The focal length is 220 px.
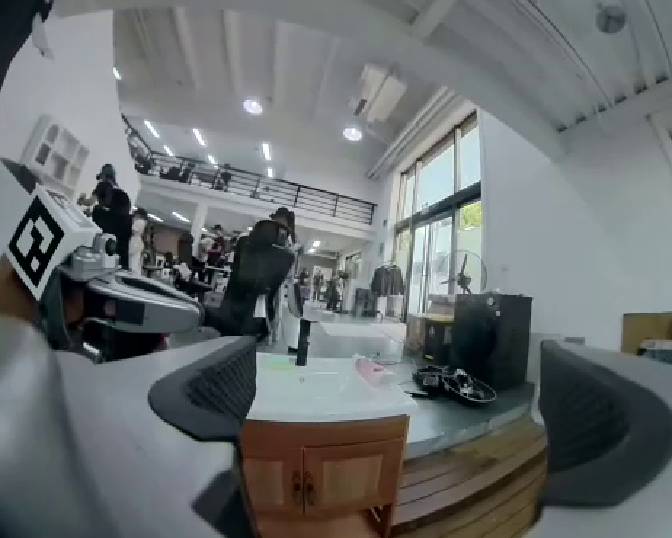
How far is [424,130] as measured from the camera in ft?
15.61

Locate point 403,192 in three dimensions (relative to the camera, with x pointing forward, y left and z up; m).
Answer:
(6.764, -2.190, 2.529)

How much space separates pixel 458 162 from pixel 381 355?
415.2cm

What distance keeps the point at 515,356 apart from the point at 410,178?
242.33 inches

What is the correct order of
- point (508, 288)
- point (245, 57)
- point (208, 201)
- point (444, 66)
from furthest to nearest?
1. point (208, 201)
2. point (245, 57)
3. point (508, 288)
4. point (444, 66)

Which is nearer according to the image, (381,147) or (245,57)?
(245,57)

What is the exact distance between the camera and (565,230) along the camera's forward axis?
1511 millimetres

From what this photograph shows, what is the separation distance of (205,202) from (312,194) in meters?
3.52

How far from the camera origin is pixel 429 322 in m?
2.69

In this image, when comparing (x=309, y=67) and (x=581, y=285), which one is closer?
(x=581, y=285)

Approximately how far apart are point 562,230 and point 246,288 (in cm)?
304.1

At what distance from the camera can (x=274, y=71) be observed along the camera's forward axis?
4.93m

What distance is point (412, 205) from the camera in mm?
5845

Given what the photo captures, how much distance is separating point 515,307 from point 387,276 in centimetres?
411.1

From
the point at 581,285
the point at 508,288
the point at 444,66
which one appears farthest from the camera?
the point at 508,288

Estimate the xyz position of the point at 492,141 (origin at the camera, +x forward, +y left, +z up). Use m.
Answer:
(2.566, -2.425, 2.021)

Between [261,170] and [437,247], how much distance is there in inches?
249.63

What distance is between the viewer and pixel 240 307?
1591mm

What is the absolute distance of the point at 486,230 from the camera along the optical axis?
2685 millimetres

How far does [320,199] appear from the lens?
7572 mm

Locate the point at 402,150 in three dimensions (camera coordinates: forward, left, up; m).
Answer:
(5.886, -1.908, 3.610)

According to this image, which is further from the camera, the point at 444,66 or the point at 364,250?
the point at 364,250

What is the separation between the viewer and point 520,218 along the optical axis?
6.917ft
